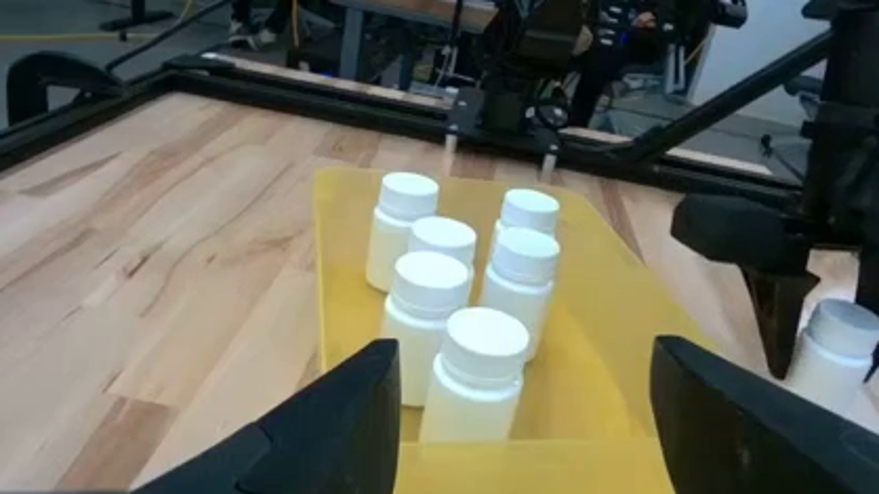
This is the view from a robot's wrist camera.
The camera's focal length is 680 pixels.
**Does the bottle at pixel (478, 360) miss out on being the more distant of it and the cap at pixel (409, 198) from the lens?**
yes

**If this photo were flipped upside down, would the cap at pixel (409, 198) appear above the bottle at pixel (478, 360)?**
no

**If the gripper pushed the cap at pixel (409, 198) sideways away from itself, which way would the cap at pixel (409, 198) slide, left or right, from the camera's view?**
left

